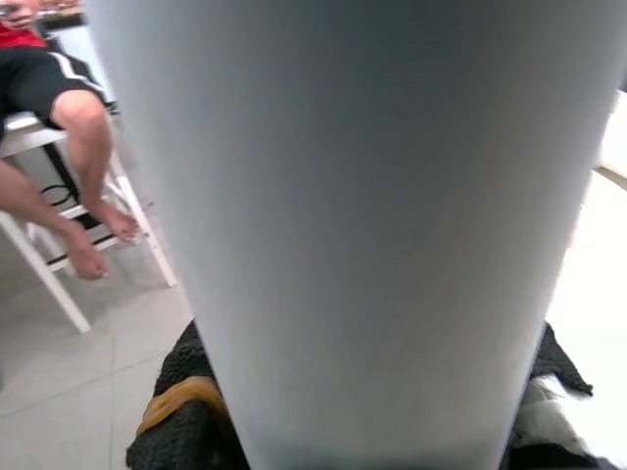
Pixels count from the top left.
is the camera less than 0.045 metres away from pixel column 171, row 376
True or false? false
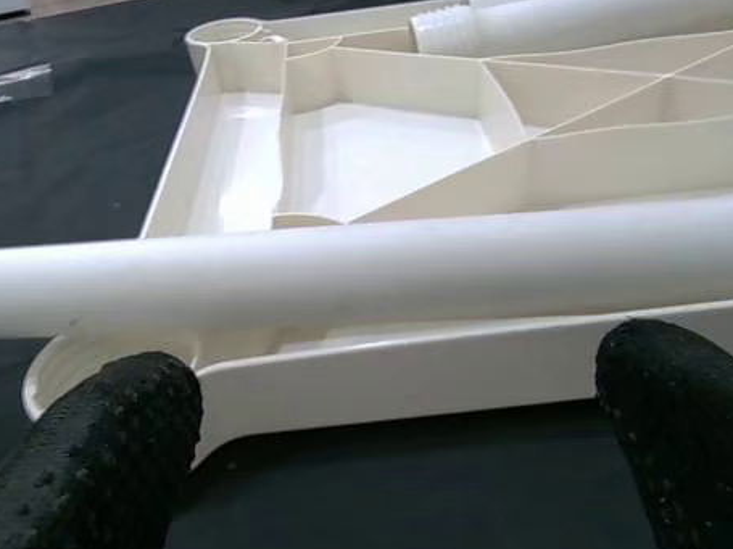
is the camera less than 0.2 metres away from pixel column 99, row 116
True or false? false
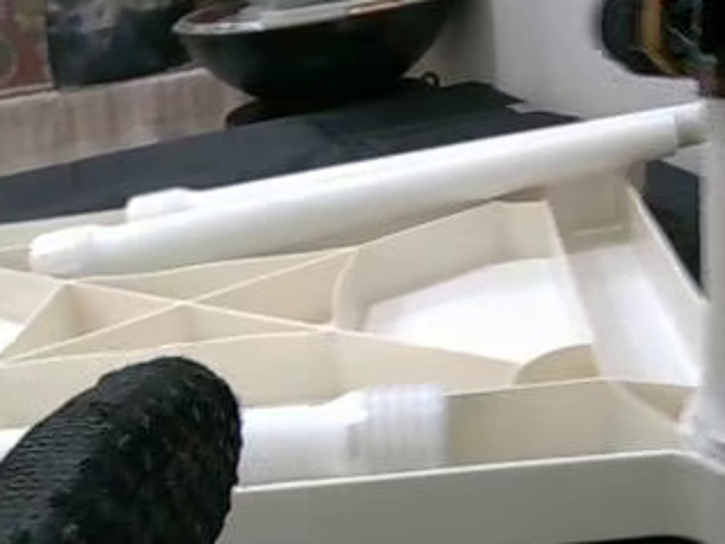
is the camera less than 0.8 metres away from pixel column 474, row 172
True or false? true
